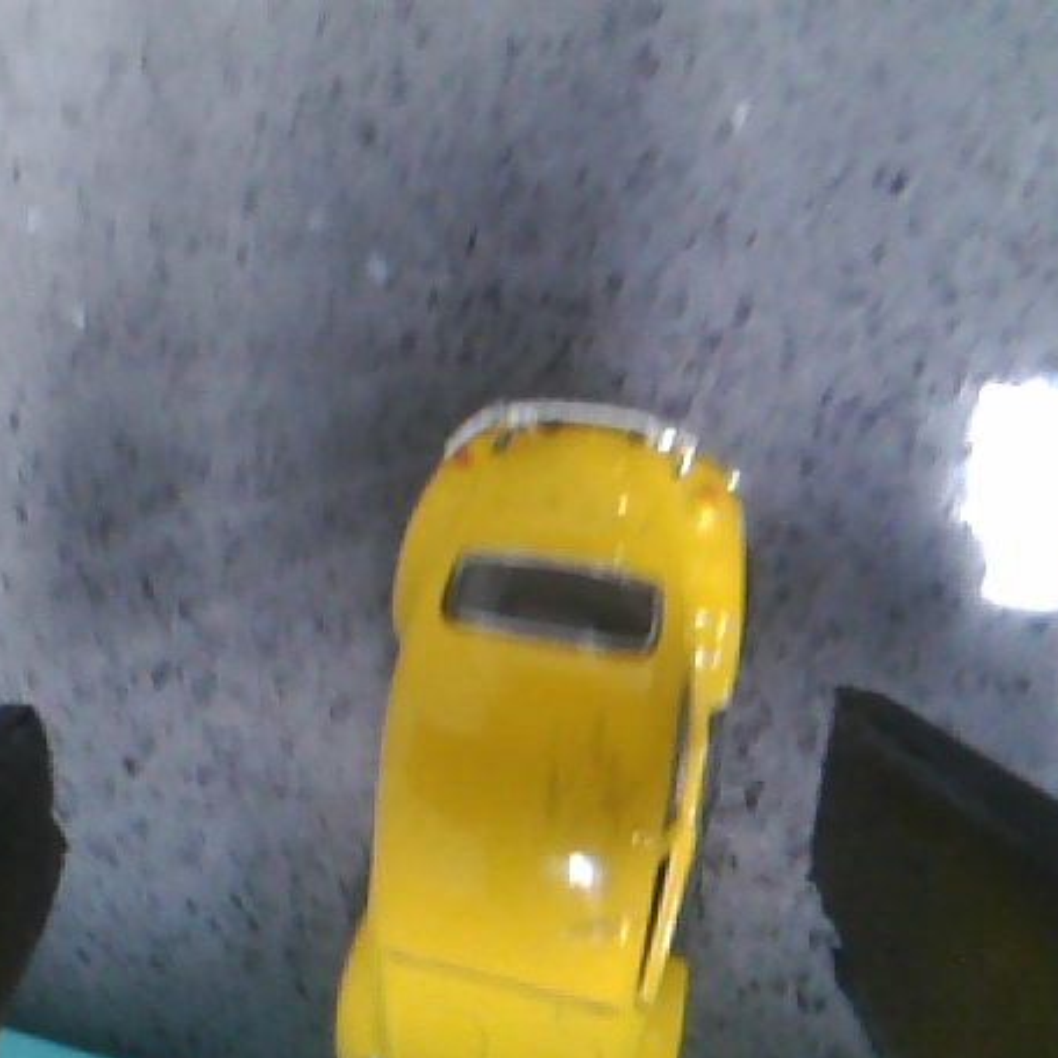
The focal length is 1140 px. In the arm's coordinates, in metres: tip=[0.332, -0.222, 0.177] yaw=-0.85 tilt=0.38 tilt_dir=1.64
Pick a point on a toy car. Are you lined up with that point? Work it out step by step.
Toy car: pixel (573, 556)
Going straight down, the gripper lands at: (444, 808)
Error right in the image ≈ 0.011 m
Error up in the image ≈ 0.028 m
Image right, in the arm's axes = (cos(yaw), sin(yaw)) = (cos(-0.85), sin(-0.85)) = (0.660, -0.751)
Image up, in the arm's axes = (-sin(yaw), cos(yaw)) = (0.751, 0.660)
Move = error right × image right + error up × image up = 0.011 × (0.660, -0.751) + 0.028 × (0.751, 0.660) = (0.028, 0.010) m
Goal = tip + move = (0.332, -0.222) + (0.028, 0.010) = (0.360, -0.212) m
Distance to move = √(0.028² + 0.010²) = 0.030 m
Lined up (within 0.02 m)? 0.030 ≥ 0.02, so no
